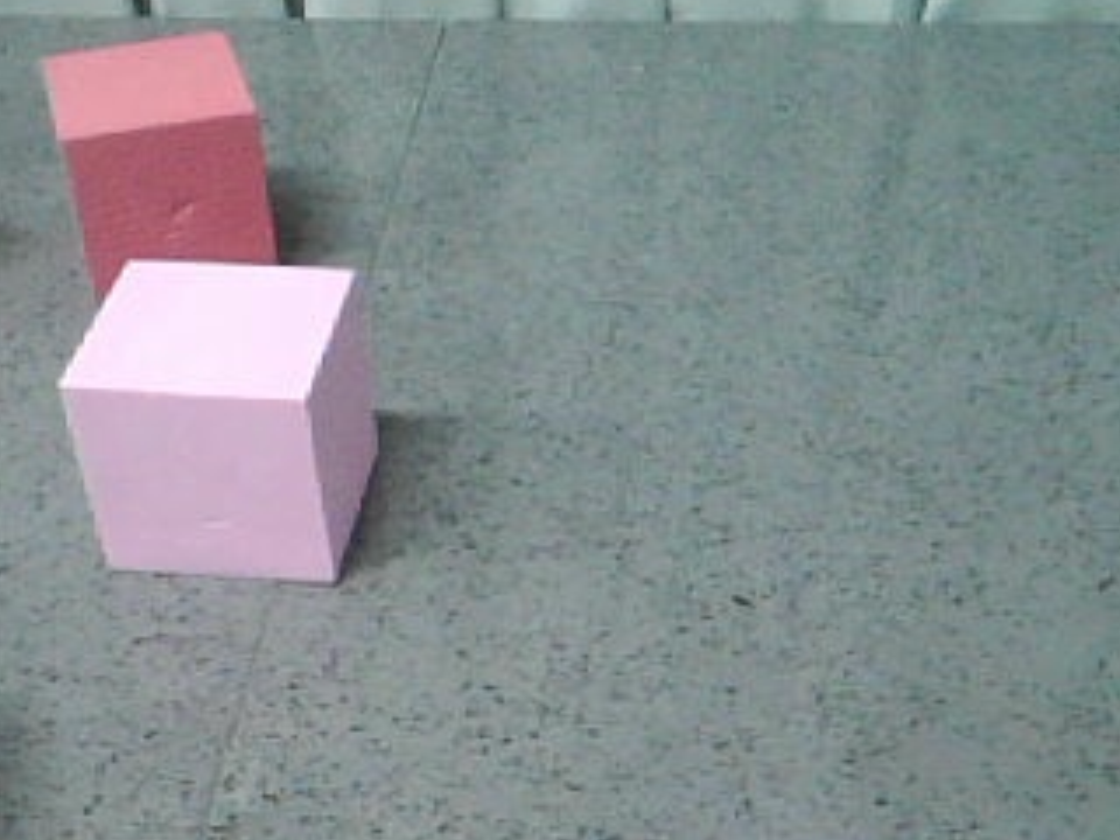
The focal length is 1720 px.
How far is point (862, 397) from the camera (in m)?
0.515
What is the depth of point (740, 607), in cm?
44.7
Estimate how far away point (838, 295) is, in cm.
55.6
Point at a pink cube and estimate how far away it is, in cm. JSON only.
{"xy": [218, 383], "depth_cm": 42.3}
